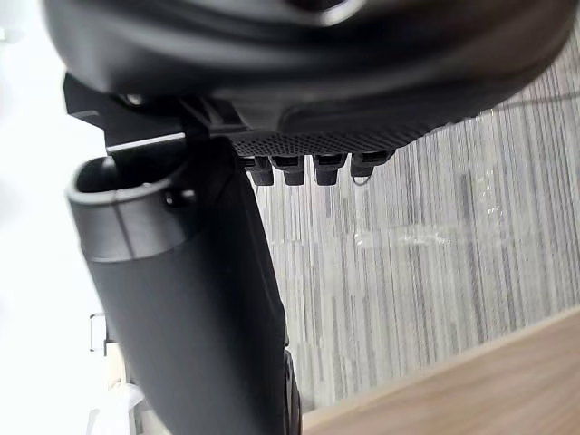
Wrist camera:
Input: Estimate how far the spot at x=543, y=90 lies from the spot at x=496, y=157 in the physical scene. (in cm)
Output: That's roughly 15.7 cm.
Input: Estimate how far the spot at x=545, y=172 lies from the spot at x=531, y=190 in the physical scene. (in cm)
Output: That's roughly 4.3 cm.
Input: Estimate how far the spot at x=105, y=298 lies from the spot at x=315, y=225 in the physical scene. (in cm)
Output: That's roughly 118.5 cm.
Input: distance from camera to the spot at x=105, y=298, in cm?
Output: It's 5.2 cm away.
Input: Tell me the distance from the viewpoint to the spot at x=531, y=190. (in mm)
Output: 584 mm or so.
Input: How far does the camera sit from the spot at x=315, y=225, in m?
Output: Somewhere near 1.230 m.
